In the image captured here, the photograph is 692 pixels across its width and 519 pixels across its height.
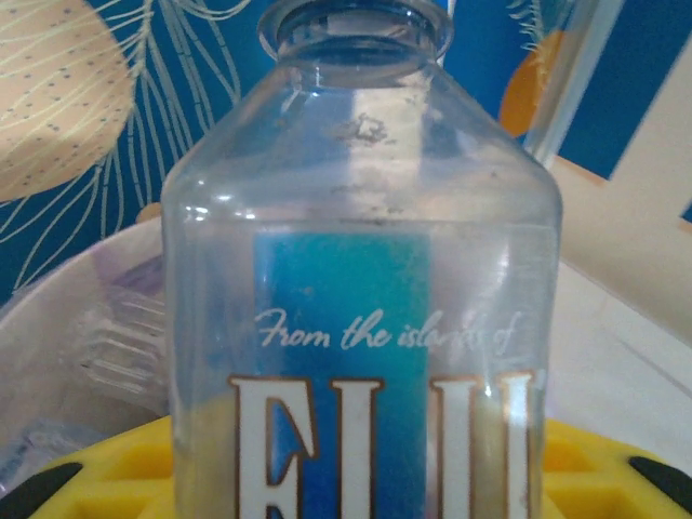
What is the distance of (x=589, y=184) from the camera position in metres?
0.694

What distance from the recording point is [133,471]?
0.063 metres

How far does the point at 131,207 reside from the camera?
1.236 feet

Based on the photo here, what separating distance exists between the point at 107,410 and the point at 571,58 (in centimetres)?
71.7

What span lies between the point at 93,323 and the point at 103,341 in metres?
0.014

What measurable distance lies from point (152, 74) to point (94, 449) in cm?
32.6

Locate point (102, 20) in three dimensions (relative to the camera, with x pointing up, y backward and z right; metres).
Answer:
(0.162, -0.285, -0.166)

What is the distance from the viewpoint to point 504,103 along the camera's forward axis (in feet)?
2.027

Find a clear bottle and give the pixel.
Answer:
(362, 271)

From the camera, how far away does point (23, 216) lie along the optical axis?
327 millimetres

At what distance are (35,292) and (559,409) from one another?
541mm

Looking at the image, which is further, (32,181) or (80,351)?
(32,181)

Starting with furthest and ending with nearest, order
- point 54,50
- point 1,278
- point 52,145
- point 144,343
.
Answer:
1. point 1,278
2. point 52,145
3. point 54,50
4. point 144,343

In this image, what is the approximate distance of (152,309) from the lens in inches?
9.46

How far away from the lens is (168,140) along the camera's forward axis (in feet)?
1.184

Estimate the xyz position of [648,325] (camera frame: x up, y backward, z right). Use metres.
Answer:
(-0.099, -0.620, 0.444)

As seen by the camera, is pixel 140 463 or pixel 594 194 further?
pixel 594 194

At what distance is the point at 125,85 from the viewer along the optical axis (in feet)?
1.039
